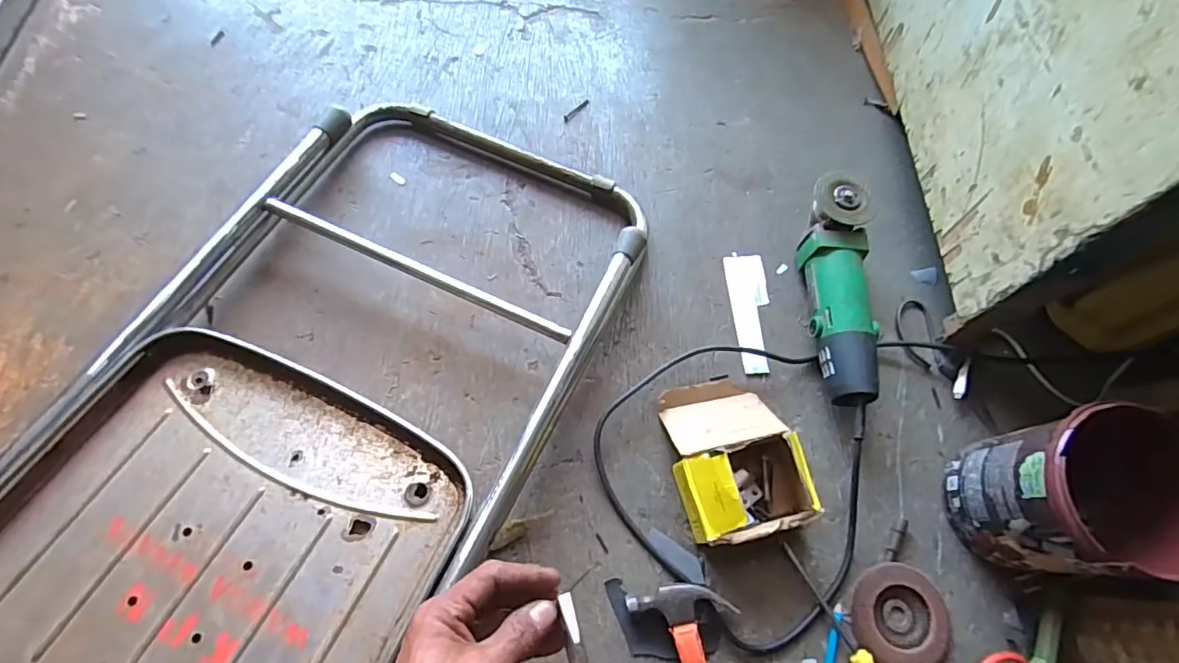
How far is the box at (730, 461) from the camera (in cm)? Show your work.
Edges: (712, 380), (762, 539)
True span ~ 16.7 cm
Span in pixels = sqrt((762 - 712)**2 + (539 - 380)**2) = 167 px
Focal length ~ 540 px
Distance = focal length * true span / span in pixels = 540 * 16.7 / 167 = 54.0 cm
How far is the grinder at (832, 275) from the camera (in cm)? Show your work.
Edges: (827, 173), (845, 406)
True span ~ 26.7 cm
Span in pixels = sqrt((845 - 827)**2 + (406 - 173)**2) = 234 px
Distance = focal length * true span / span in pixels = 540 * 26.7 / 234 = 61.6 cm
